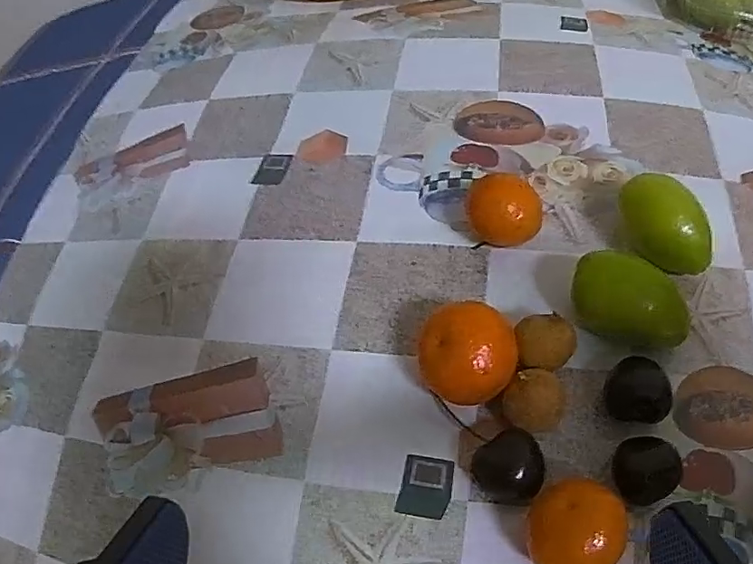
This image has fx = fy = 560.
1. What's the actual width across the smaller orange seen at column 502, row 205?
4 centimeters
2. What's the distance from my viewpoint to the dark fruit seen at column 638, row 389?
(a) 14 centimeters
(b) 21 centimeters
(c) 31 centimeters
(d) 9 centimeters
(b) 21 centimeters
